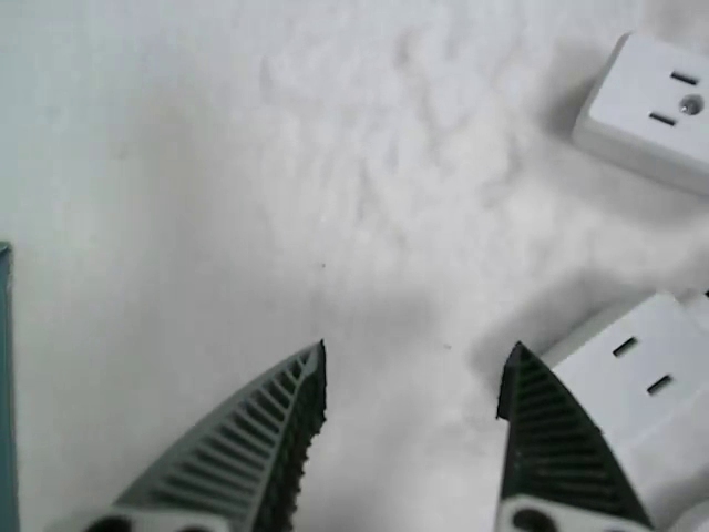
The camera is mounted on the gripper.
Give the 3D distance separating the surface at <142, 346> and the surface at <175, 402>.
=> 24 mm
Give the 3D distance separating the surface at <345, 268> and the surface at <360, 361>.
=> 31 mm
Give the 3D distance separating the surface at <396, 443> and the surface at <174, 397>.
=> 79 mm
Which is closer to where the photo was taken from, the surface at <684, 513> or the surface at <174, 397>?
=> The surface at <684, 513>
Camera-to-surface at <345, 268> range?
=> 169 mm
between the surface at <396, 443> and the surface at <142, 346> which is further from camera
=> The surface at <142, 346>
